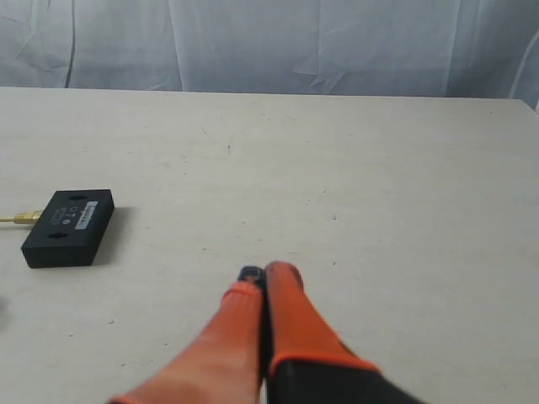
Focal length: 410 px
- estimated depth of the box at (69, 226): 365 millimetres.
- the box horizontal offset from tool tip: 170 millimetres left.
- the yellow plug offset from gripper (L/R): 223 millimetres left.
